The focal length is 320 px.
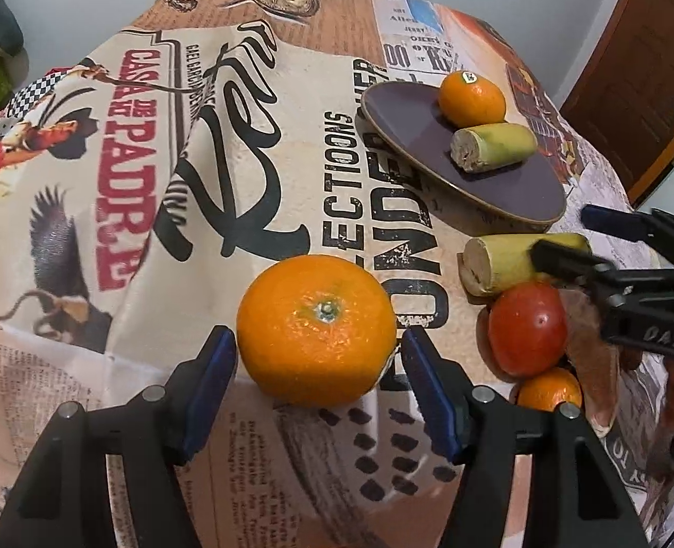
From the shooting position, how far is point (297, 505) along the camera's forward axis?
0.10m

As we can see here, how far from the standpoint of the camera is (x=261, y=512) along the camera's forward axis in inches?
3.64

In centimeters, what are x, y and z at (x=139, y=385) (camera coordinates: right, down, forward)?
(-7.7, 4.6, 10.2)

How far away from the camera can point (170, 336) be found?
118mm

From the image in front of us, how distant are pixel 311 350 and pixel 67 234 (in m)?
0.14

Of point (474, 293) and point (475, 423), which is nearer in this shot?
point (475, 423)

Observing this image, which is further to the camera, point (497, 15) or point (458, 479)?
point (497, 15)

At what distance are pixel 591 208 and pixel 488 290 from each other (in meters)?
0.12

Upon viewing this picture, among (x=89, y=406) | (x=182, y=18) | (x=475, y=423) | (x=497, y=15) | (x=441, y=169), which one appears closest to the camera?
(x=475, y=423)

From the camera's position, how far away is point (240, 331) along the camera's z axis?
0.11 m

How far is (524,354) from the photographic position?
0.13 m

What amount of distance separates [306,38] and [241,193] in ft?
0.83

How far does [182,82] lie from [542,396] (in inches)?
13.01

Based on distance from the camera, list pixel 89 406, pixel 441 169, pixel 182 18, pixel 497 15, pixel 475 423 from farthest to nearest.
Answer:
pixel 497 15 → pixel 182 18 → pixel 441 169 → pixel 89 406 → pixel 475 423

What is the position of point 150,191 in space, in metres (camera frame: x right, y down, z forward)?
(-0.109, -0.047, 0.158)

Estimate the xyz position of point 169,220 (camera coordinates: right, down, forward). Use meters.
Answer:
(-0.077, -0.024, 0.131)

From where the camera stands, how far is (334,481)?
4.41 inches

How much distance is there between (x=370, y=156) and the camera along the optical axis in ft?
0.68

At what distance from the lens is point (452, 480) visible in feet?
0.37

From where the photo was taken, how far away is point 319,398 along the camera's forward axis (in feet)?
0.35

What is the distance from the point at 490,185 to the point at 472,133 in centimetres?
4.5

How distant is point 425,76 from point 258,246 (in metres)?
0.30

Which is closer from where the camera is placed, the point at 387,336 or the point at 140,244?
the point at 387,336
